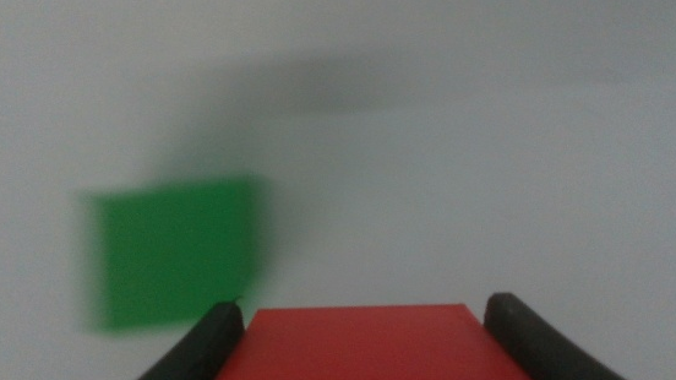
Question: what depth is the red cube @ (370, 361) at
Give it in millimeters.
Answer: 109

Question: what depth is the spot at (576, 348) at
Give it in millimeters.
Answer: 92

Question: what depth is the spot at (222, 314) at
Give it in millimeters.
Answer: 111

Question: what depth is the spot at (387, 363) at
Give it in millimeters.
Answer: 107

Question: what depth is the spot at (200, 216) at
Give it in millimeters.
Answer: 200

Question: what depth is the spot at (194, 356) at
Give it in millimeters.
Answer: 93

